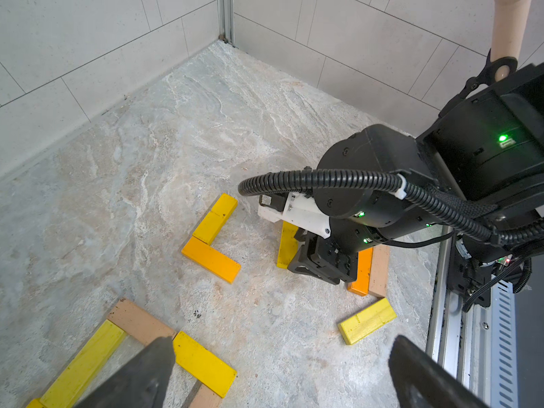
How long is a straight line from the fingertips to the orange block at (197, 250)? 28.2 cm
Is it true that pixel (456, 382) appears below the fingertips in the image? yes
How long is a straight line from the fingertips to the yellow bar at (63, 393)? 31.9 cm
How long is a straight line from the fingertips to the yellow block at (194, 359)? 24.7 cm
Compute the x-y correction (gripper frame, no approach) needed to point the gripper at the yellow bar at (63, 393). left: 24.2 cm, then down: 19.2 cm
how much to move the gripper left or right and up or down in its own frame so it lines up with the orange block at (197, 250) left: 12.8 cm, then down: 11.5 cm
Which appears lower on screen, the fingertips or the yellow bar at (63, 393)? the yellow bar at (63, 393)
